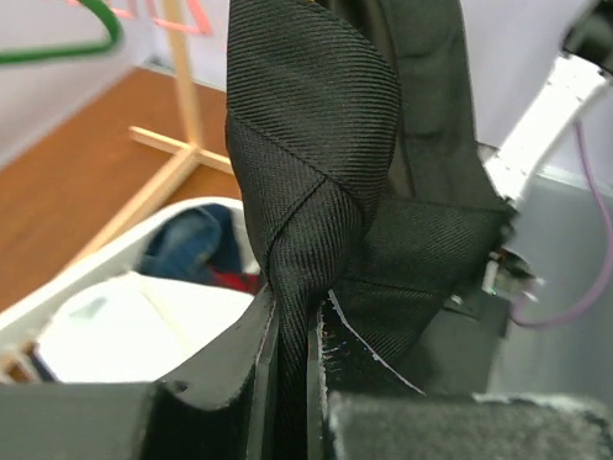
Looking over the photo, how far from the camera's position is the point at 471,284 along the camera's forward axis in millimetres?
701

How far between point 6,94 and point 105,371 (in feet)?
2.048

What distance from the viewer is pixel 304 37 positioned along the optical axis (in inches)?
4.11

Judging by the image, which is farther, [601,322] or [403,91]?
[601,322]

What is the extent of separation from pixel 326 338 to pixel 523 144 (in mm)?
571

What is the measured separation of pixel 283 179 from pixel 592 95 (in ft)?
1.901

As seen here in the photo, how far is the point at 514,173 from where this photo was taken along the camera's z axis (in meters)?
0.585

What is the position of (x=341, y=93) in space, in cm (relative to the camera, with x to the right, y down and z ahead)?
(0.8, -3.0, 10.4)

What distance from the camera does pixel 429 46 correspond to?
219 mm

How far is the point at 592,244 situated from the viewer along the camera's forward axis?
759 millimetres

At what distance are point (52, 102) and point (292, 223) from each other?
0.957 metres

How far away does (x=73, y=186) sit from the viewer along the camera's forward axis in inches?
32.02

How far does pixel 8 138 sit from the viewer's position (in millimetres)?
843

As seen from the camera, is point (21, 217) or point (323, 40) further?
point (21, 217)

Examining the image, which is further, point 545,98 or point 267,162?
point 545,98

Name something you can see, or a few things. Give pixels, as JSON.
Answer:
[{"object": "white basket", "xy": [73, 285]}]

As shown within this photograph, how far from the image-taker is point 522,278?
0.708 m

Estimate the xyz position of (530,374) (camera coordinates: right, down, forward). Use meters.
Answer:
(0.290, 0.186, 0.614)
